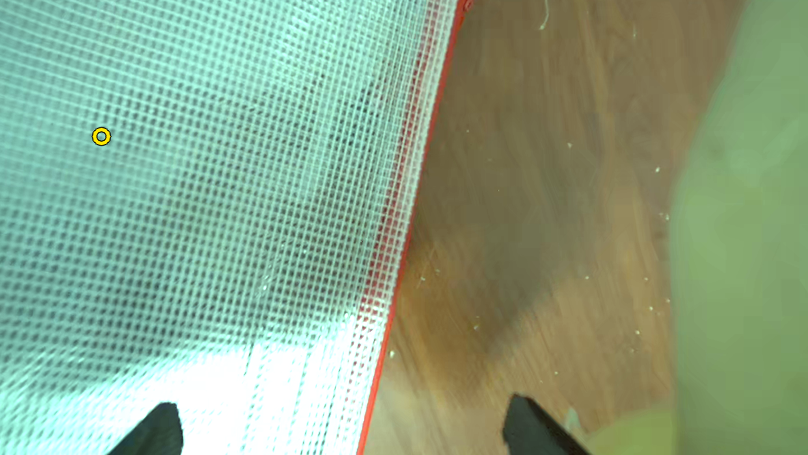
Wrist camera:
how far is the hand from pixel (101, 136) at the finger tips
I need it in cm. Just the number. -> 10.8
